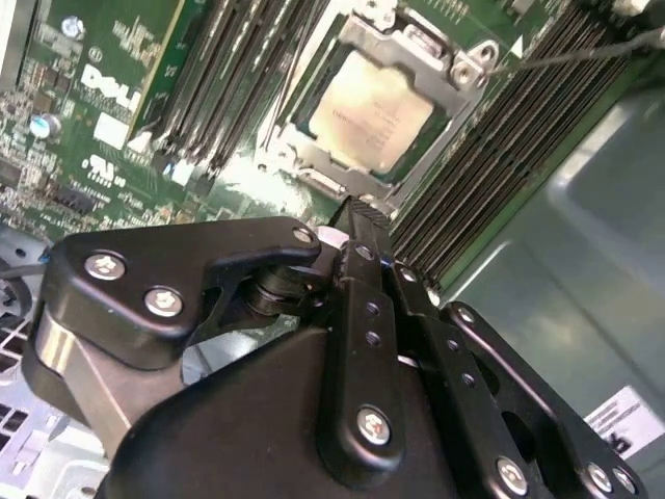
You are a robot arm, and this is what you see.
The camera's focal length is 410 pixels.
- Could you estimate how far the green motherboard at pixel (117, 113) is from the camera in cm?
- about 18.3cm
